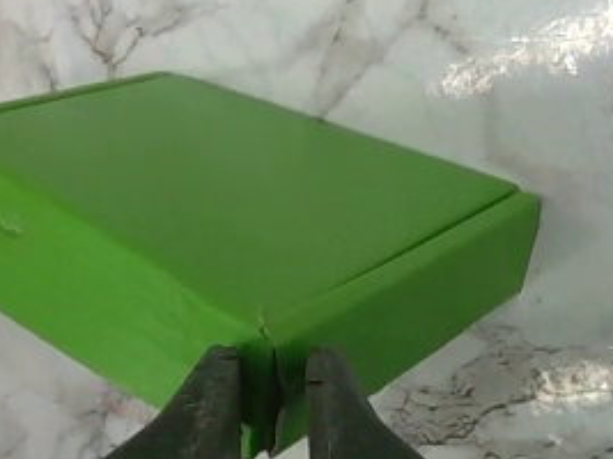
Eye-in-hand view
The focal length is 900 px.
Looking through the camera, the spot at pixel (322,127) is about 0.23m away.
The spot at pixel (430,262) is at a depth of 0.17m.
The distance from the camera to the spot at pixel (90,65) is 0.30m.
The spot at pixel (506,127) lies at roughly 0.20m from the camera.
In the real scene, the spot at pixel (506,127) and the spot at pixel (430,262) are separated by 0.05m, point to point.
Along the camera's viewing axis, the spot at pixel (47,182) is 0.19m out.
